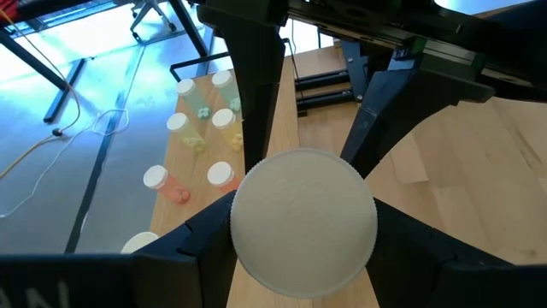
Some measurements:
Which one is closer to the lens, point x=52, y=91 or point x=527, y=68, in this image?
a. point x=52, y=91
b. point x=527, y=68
b.
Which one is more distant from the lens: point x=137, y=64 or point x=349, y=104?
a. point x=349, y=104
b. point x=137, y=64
b.
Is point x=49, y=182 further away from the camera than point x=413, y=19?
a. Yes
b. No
a.
